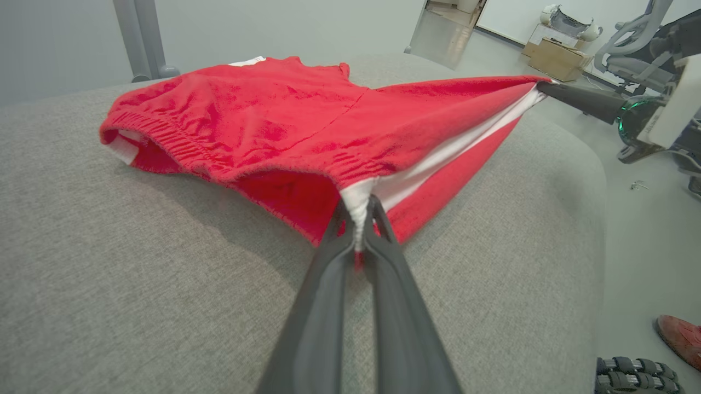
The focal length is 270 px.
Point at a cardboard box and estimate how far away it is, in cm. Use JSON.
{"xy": [558, 61], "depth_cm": 281.6}
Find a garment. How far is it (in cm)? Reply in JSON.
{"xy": [266, 126], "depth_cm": 21.7}
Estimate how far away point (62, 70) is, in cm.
42.0
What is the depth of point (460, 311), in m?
0.165
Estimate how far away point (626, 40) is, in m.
1.880
